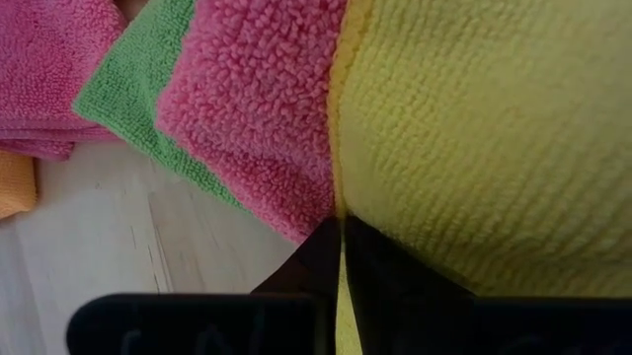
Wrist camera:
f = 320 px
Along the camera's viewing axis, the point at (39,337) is 197 mm out.
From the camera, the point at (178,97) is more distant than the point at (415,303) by 26 mm.
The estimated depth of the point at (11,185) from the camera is 184 mm.
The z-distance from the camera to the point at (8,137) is 165 mm.
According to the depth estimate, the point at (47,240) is 192 mm from the camera.
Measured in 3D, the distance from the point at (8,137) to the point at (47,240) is 65 mm.
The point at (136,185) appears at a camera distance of 168 mm.
